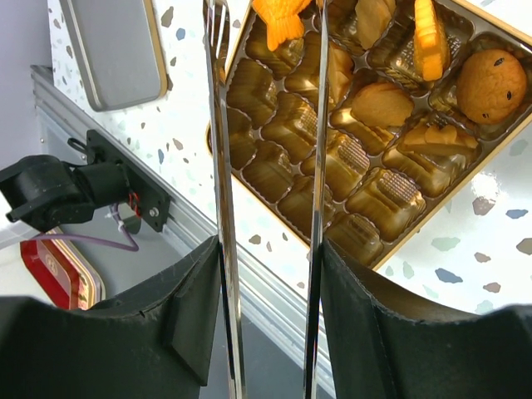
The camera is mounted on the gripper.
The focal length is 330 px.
Relative to the gold tin at (385, 191), is the gripper on the right or the left in this photo? Left
From the camera's view, is the gripper positioned to the right of the round chip cookie at (492, 79)? Write 1 for yes and 0 for no. 0
which direction does the round chip cookie at (492, 79) need to be dragged to reach the orange fish-shaped cookie at (279, 16), right or left? Left
If the robot picked up the round chip cookie at (492, 79) and carried it over to the gold tin at (385, 191), would it move up or down in the image? Down
To get to the orange fish-shaped cookie at (279, 16), does the gold tin at (385, 191) need to travel up or down in the frame? Up
